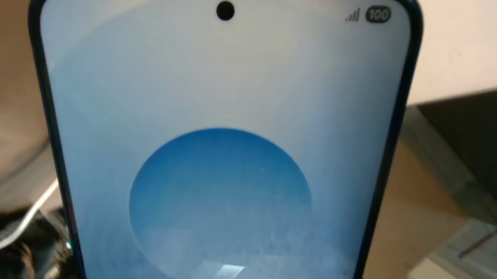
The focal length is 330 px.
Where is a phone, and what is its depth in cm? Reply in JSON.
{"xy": [225, 101], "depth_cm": 7.0}
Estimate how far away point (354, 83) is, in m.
0.069
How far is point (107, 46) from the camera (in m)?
0.066
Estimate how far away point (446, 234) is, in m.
0.903
